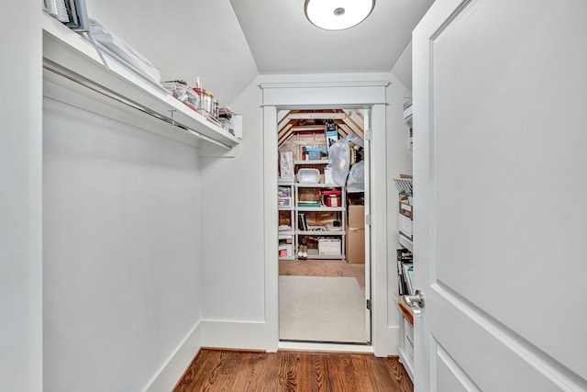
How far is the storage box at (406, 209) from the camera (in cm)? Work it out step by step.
Endpoints: (400, 201), (411, 219)
Real size: about 14.5 cm
Size in the image = sqrt((411 - 400)^2 + (219 - 201)^2) = 21 px
Focal length: about 260 px
Depth = focal length * real size / size in the image = 260 * 14.5 / 21 = 179.5 cm
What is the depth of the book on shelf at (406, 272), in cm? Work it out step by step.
Endpoints: (403, 248), (406, 295)
Real size: about 32.2 cm
Size in the image = sqrt((406 - 403)^2 + (295 - 248)^2) = 47 px
Depth = focal length * real size / size in the image = 260 * 32.2 / 47 = 178.1 cm
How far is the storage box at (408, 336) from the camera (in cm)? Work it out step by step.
Endpoints: (409, 322), (410, 359)
Real size: about 25.0 cm
Size in the image = sqrt((410 - 409)^2 + (359 - 322)^2) = 37 px
Depth = focal length * real size / size in the image = 260 * 25.0 / 37 = 175.7 cm
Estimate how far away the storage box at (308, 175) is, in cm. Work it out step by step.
Endpoints: (296, 176), (320, 176)
Real size: about 40.9 cm
Size in the image = 320 - 296 = 24 px
Depth = focal length * real size / size in the image = 260 * 40.9 / 24 = 443.1 cm
